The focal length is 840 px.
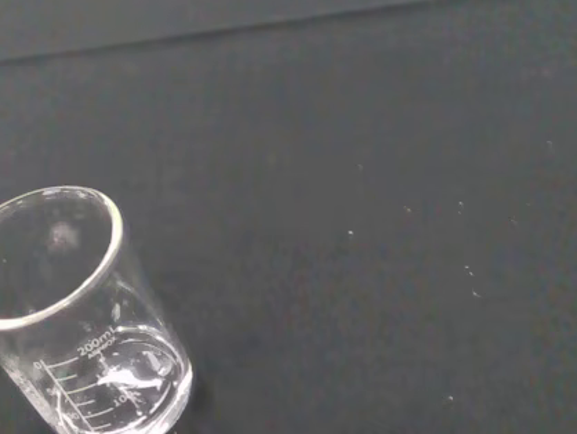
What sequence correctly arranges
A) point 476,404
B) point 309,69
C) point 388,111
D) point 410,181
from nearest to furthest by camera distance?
1. point 476,404
2. point 410,181
3. point 388,111
4. point 309,69

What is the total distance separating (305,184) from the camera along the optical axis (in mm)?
437

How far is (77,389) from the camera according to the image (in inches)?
12.23

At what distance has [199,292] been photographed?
1.319 ft

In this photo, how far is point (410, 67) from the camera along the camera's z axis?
1.599 ft

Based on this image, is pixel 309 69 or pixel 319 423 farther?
pixel 309 69

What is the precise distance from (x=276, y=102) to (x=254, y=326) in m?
0.160

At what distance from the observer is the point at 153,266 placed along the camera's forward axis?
16.53 inches

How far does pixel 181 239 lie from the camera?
42.9 cm

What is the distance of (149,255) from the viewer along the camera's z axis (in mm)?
426

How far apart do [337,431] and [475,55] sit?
0.804 ft

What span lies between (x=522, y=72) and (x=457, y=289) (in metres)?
0.153

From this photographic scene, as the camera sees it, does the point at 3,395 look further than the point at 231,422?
Yes

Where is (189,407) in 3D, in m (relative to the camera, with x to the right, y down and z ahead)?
(-0.042, 0.081, 0.358)

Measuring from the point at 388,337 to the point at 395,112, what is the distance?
0.149 m

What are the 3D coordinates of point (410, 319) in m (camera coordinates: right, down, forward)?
(0.053, 0.045, 0.366)

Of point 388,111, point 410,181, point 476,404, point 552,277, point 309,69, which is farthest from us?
point 309,69

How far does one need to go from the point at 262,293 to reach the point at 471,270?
0.095m

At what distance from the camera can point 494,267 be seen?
0.376m

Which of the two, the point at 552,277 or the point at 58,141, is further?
the point at 58,141

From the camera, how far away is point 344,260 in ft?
1.302

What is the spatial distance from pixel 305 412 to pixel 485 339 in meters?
0.080

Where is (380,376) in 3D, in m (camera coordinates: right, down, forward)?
(0.038, 0.066, 0.349)
